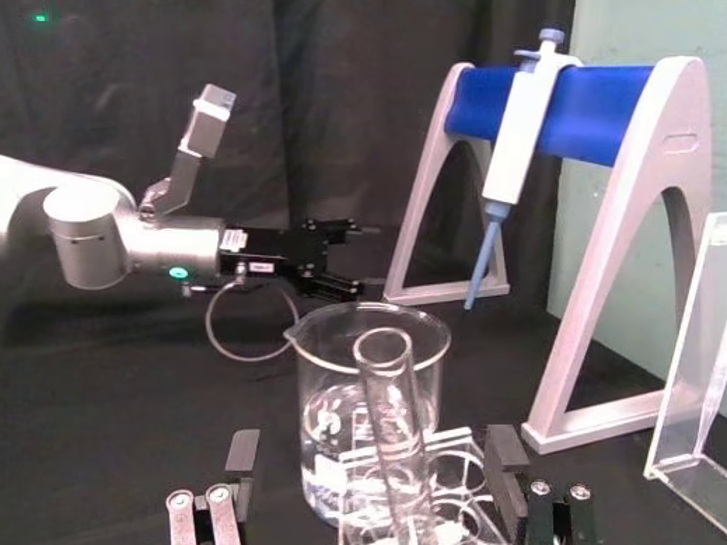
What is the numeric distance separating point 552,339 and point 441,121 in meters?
0.262

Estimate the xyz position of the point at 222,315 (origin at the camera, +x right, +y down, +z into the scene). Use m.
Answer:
(-0.162, 0.049, 0.622)

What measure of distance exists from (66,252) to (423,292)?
398 mm

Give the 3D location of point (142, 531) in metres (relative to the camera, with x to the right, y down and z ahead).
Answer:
(-0.139, 0.163, 0.338)

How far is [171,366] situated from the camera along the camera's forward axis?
0.519 metres

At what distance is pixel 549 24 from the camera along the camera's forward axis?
93.1cm

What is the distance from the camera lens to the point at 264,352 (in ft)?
1.800

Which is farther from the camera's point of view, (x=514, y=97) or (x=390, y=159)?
(x=390, y=159)

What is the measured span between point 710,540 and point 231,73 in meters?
0.794

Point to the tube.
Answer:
[383,409]

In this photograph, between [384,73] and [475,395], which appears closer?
[475,395]

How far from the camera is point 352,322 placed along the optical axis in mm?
371

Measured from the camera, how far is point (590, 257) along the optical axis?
38.8cm

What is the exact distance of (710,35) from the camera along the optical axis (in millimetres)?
736

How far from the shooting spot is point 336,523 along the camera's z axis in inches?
13.48

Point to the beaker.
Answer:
(369, 385)

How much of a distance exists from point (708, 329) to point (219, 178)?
0.726 metres

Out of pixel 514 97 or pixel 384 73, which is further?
pixel 384 73

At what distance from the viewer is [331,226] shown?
1.773ft
